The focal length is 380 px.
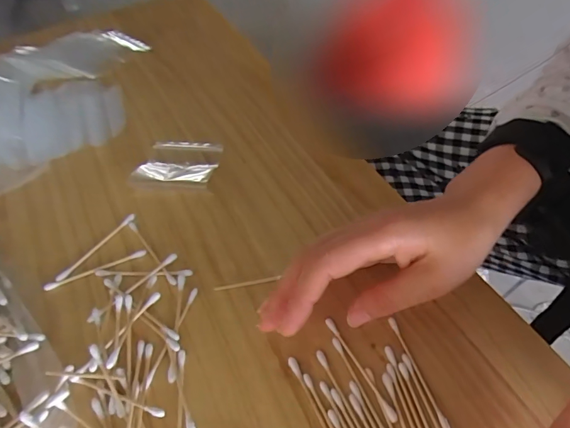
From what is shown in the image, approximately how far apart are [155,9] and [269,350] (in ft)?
1.570

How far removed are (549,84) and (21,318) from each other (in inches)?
15.81

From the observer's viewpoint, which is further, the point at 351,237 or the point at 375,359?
the point at 375,359

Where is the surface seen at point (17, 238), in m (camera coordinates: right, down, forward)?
(-0.213, 0.020, 0.306)

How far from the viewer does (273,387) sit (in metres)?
0.236

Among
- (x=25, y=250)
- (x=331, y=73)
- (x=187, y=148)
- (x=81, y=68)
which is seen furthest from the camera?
(x=331, y=73)

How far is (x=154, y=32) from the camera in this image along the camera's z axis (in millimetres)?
482

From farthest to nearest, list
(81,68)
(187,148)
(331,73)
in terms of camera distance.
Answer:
1. (331,73)
2. (81,68)
3. (187,148)

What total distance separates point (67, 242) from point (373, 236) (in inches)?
9.42

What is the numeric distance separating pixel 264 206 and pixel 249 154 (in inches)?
2.43

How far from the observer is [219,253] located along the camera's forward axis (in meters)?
0.294

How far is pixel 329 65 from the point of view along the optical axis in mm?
1243

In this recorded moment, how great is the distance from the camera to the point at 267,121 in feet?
1.256

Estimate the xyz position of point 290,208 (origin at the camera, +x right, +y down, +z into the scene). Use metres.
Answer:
(0.004, -0.004, 0.319)

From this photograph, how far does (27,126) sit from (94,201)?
0.381 feet

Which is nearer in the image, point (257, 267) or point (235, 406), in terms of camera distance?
point (235, 406)

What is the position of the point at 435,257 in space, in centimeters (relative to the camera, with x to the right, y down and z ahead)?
(8.6, 2.4, 21.8)

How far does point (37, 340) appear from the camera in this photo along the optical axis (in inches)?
9.63

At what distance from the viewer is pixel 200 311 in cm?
26.6

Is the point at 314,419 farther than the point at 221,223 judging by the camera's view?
No

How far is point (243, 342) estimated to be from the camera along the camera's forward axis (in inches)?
9.97

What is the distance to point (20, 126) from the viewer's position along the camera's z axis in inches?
14.23

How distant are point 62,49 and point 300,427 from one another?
494 mm
